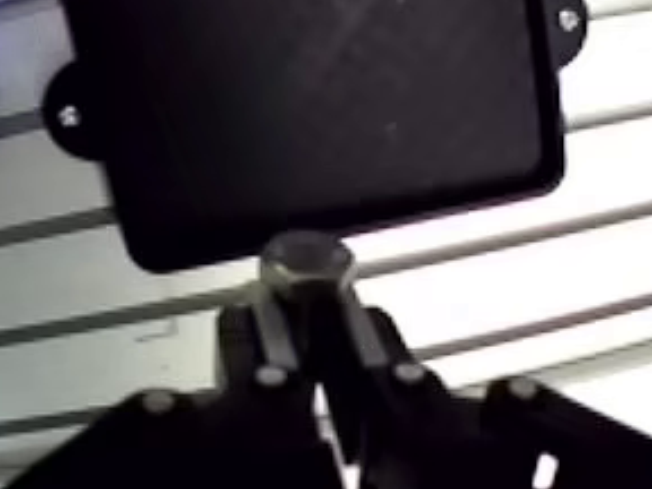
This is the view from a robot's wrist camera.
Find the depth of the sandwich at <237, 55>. not in the image
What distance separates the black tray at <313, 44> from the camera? 35.9 cm
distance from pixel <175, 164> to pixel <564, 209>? 18.6 cm
